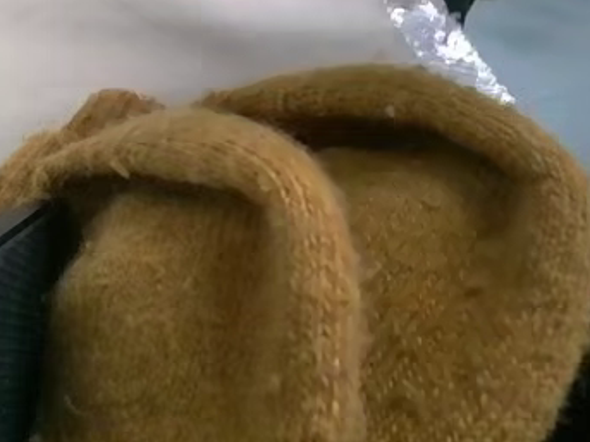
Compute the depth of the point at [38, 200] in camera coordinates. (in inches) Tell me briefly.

Seen from the camera, the point at [38, 200] lies at a depth of 3.7 inches.

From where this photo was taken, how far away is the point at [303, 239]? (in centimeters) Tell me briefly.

In this image, the depth of the point at [303, 239] is roughly 7.0 centimeters.

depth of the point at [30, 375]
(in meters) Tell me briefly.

From where the picture was taken, the point at [30, 375] is about 0.079 meters away.

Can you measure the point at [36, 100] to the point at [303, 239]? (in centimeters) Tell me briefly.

Measured in 3D, the distance from the point at [36, 100] to the point at [303, 239] is 8.6 centimeters.

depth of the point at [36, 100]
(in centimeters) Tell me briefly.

In this image, the depth of the point at [36, 100] is roughly 13.2 centimeters.

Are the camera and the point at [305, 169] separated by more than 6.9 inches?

no

